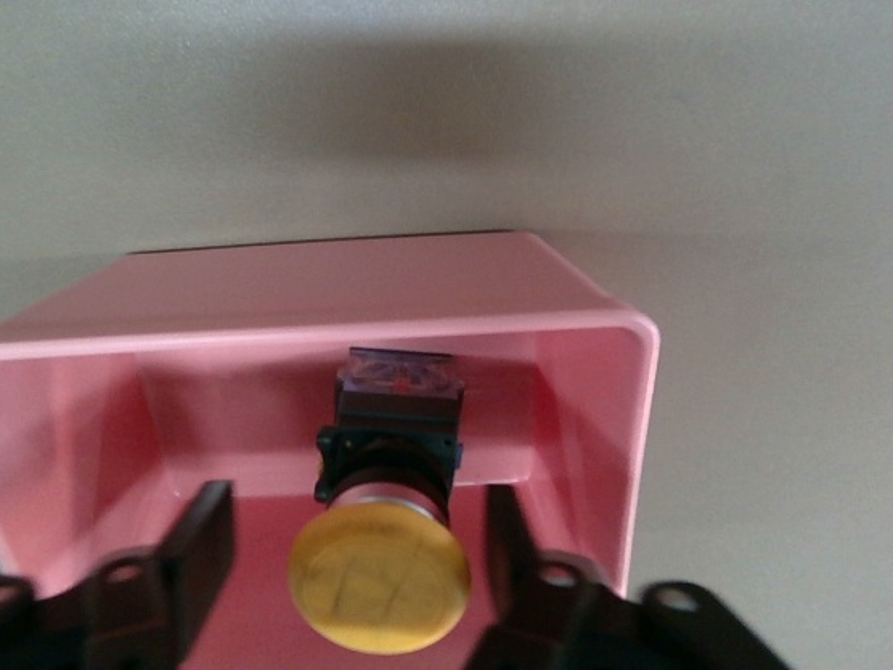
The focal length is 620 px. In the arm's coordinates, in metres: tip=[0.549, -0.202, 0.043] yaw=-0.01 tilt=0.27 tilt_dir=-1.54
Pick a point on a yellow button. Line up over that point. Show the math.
Yellow button: pixel (379, 577)
Spot straight below the gripper: (363, 513)
Gap right in the picture ≈ 0.005 m
Gap up in the picture ≈ 0.015 m (measured parallel to the ground, though from here the point appears below the landing spot)
Picture right, in the arm's axes = (cos(yaw), sin(yaw)) = (cos(-0.01), sin(-0.01)) = (1.000, -0.010)
Picture up, in the arm's axes = (-sin(yaw), cos(yaw)) = (0.010, 1.000)
Move = gap right × picture right + gap up × picture up = 0.005 × (1.000, -0.010) + 0.015 × (0.010, 1.000) = (0.005, 0.015) m
Target = tip + move = (0.549, -0.202) + (0.005, 0.015) = (0.554, -0.187) m
Distance to move = √(0.005² + 0.015²) = 0.016 m
Already lined up (within 0.02 m)? 0.016 < 0.02, so yes
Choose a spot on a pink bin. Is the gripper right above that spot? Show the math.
Pink bin: pixel (177, 371)
Spot straight below the gripper: (363, 513)
Gap right in the picture ≈ -0.060 m
Gap up in the picture ≈ 0.017 m
Picture right, in the arm's axes = (cos(yaw), sin(yaw)) = (cos(-0.01), sin(-0.01)) = (1.000, -0.010)
Picture up, in the arm's axes = (-sin(yaw), cos(yaw)) = (0.010, 1.000)
Move = gap right × picture right + gap up × picture up = -0.060 × (1.000, -0.010) + 0.017 × (0.010, 1.000) = (-0.060, 0.018) m
Target = tip + move = (0.549, -0.202) + (-0.060, 0.018) = (0.489, -0.184) m
Distance to move = √((-0.060)² + 0.018²) = 0.063 m
Lined up (within 0.02 m)? 0.063 ≥ 0.02, so no
